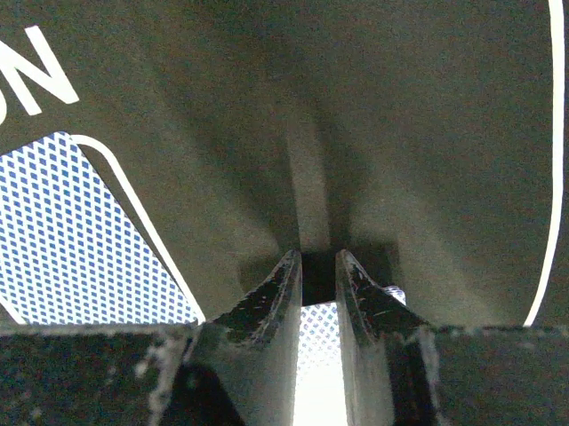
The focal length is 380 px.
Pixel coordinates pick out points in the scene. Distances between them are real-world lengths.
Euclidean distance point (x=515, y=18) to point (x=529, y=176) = 0.056 m
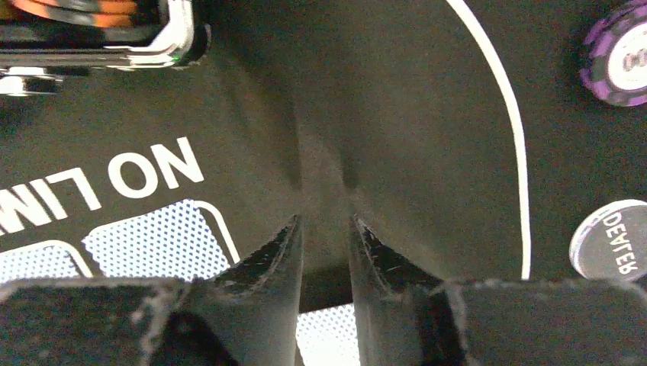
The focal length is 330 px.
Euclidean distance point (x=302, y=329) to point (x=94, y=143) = 0.144 m
